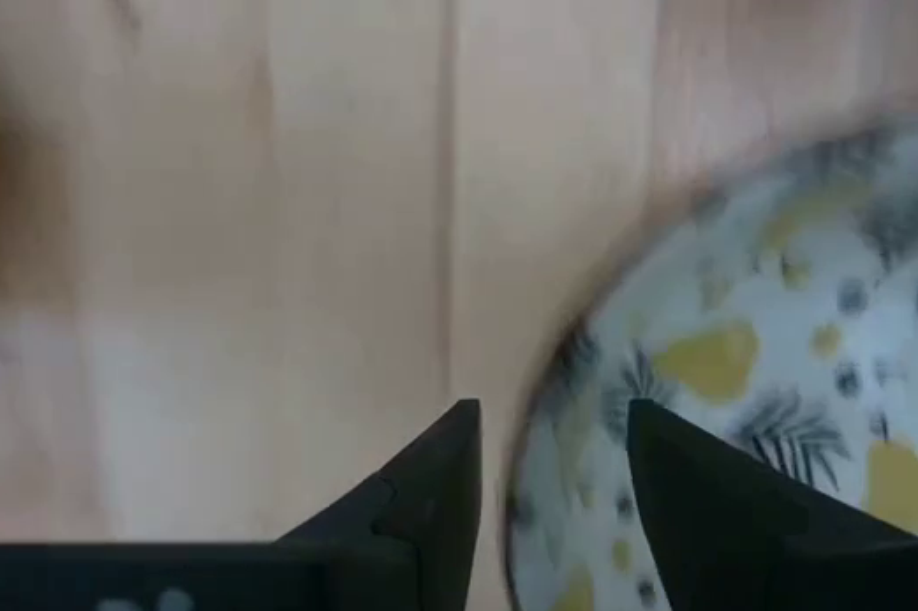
Query: Compared with the jaws, is the cream floral bowl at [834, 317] on the left or the right?
Result: Hmm, right.
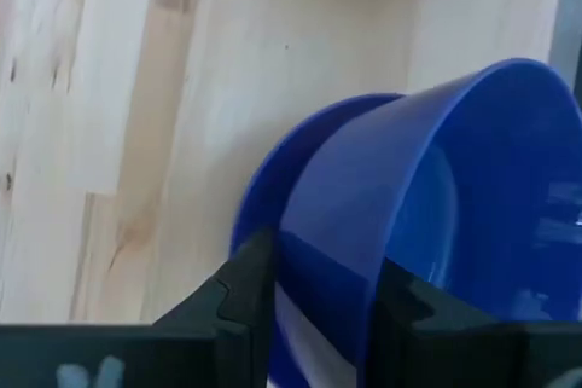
Query: Compared with the jaws, is the blue bowl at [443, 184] on the left or the right?
Result: Hmm, right.
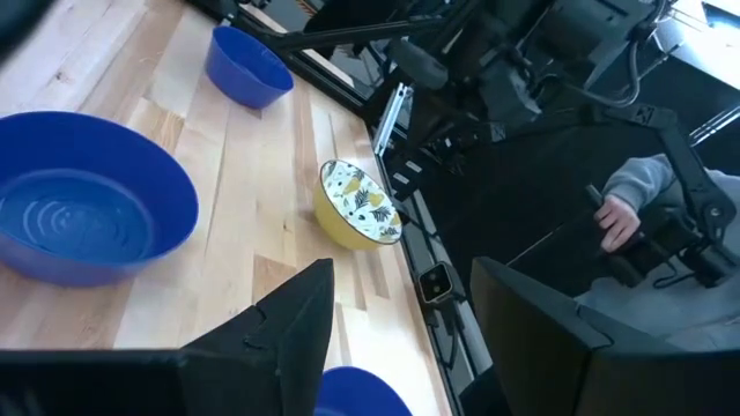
Query: Compared with the jaws, is the blue bowl at [248, 84] on the left or the right?
Result: Hmm, left.
